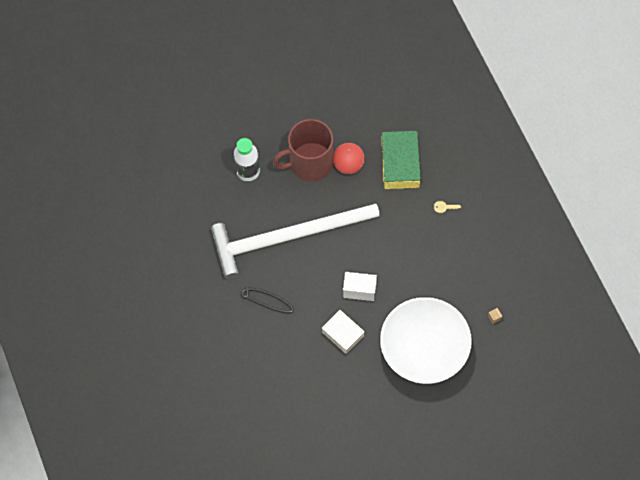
Q1. Range to the sponge at <400, 159>?
A1. 2.95 m.

Q2. Range to the hammer at <281, 235>?
A2. 2.90 m.

Q3. Range to the point at <295, 14>?
A3. 3.13 m.

